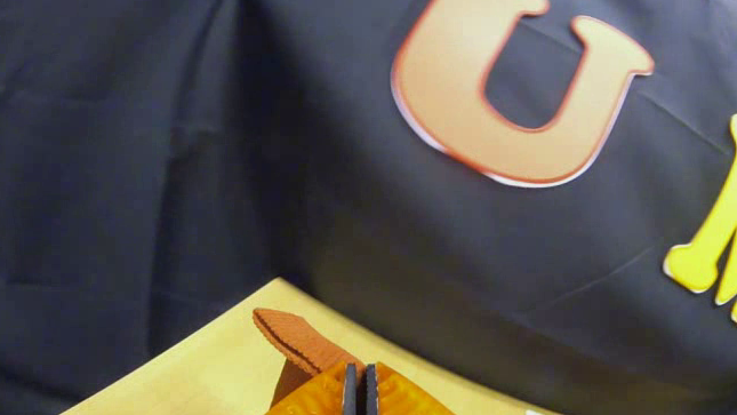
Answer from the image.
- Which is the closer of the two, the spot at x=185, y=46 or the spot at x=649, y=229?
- The spot at x=649, y=229
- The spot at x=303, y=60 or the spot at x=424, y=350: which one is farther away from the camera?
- The spot at x=424, y=350
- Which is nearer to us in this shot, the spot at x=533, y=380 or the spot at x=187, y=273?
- The spot at x=533, y=380
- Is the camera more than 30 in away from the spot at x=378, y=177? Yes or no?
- No
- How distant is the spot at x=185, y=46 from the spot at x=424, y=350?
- Approximately 25.2 in
